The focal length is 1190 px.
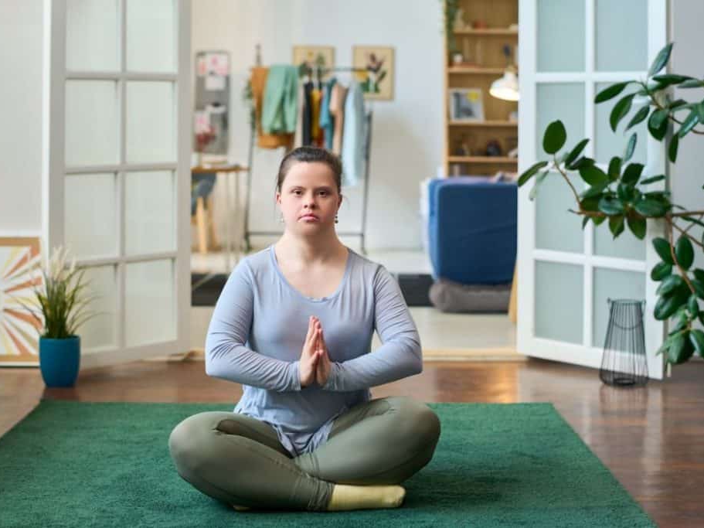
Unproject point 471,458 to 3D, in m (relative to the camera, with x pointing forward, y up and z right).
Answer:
(3.62, -0.59, 0.36)

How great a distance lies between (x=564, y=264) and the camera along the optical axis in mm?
5242

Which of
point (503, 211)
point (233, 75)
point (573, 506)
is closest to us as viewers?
point (573, 506)

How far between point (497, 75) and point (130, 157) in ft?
18.3

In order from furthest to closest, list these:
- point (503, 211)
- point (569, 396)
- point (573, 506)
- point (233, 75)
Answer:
point (233, 75) → point (503, 211) → point (569, 396) → point (573, 506)

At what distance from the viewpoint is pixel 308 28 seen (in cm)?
1039

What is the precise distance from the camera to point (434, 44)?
10.5 m

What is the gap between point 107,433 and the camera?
3.95 m

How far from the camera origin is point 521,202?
5.34 meters

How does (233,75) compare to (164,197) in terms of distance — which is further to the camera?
(233,75)

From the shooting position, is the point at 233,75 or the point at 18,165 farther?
the point at 233,75

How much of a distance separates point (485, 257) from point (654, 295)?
2.19 meters

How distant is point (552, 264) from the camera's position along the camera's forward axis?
528 cm

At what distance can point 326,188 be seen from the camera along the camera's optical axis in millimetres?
3046

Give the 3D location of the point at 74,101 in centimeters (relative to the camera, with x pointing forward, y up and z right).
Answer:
(495, 68, -116)

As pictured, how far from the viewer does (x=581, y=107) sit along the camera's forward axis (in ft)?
16.9

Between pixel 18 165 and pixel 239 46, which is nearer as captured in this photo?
pixel 18 165

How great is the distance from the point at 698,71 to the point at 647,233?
3.03 feet

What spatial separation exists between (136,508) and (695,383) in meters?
2.69

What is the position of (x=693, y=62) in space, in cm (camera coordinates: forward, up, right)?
(529, 90, 152)

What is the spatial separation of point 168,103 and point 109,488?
93.5 inches

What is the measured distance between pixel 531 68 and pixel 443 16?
4820 millimetres

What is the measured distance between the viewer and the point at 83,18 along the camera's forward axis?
4.96m
